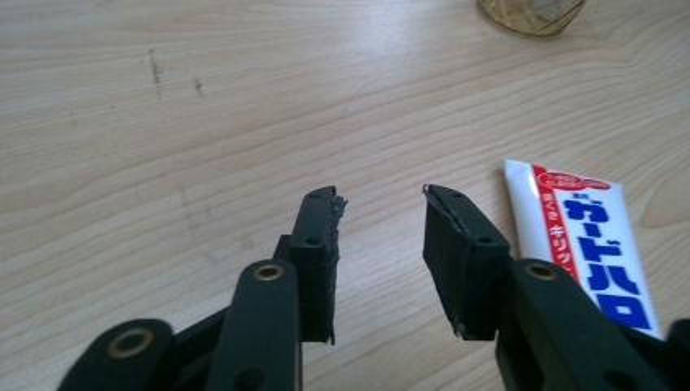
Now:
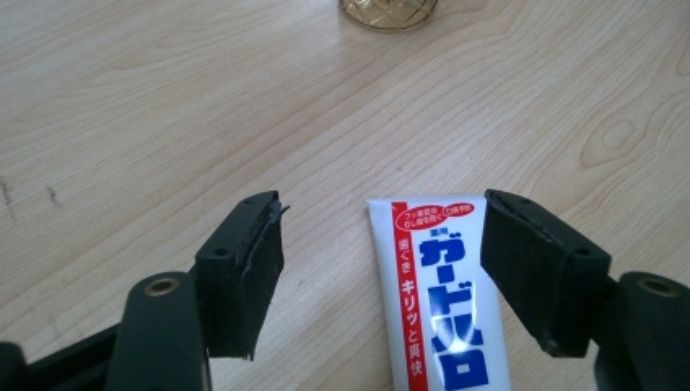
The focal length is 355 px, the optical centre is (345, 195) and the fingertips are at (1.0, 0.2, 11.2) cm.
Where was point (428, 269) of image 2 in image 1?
[574, 222]
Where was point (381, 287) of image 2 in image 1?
[518, 227]
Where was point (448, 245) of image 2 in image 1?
[590, 208]
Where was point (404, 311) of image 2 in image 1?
[554, 251]
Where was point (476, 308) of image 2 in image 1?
[628, 264]
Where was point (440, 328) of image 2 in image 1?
[593, 271]
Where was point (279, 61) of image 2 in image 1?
[420, 33]
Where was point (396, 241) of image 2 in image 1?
[539, 194]
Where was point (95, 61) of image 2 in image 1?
out of view
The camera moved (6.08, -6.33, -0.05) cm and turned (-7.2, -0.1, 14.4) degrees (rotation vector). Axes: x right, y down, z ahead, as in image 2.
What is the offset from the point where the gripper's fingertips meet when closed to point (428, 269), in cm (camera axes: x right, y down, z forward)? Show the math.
Match in image 1: (574, 222)
Lens distortion: small
With the camera's turn undone = (574, 222) rotated by (7.2, 0.1, -14.4) degrees = (571, 119)
Parallax in y = 119 - 269 = -150 px
Pixels from centre = 119 - 195 = -76 px
Depth = (focal length * move down - pixels from centre * move ahead) / parallax = (355 * (-6.33) - (-76) * (-0.05)) / (-150) = (-2247.15 - 3.8) / (-150) = -2250.95 / (-150) = 15.0 cm
Right of the camera = (x - centre x) * depth / focal length = (428 - 345) * 15.0 / 355 = 3.5 cm
Down from the camera = (y - centre y) * depth / focal length = (269 - 195) * 15.0 / 355 = 3.1 cm
Offset = (right, down, depth) - fingertips = (3.5, 3.1, 15.0) - (1.0, 0.2, 11.2) = (2.5, 2.9, 3.8) cm
Between the fingers? no
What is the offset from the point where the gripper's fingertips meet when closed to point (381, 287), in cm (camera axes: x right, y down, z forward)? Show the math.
Match in image 1: (518, 227)
Lens distortion: small
With the camera's turn undone = (518, 227) rotated by (7.2, 0.1, -14.4) degrees = (516, 138)
Parallax in y = 138 - 287 = -149 px
Pixels from centre = 138 - 195 = -57 px
Depth = (focal length * move down - pixels from centre * move ahead) / parallax = (355 * (-6.33) - (-57) * (-0.05)) / (-149) = (-2247.15 - 2.85) / (-149) = -2250 / (-149) = 15.1 cm
Right of the camera = (x - centre x) * depth / focal length = (381 - 345) * 15.1 / 355 = 1.5 cm
Down from the camera = (y - centre y) * depth / focal length = (287 - 195) * 15.1 / 355 = 3.9 cm
Offset = (right, down, depth) - fingertips = (1.5, 3.9, 15.1) - (1.0, 0.2, 11.2) = (0.5, 3.7, 3.9) cm
Between the fingers? no
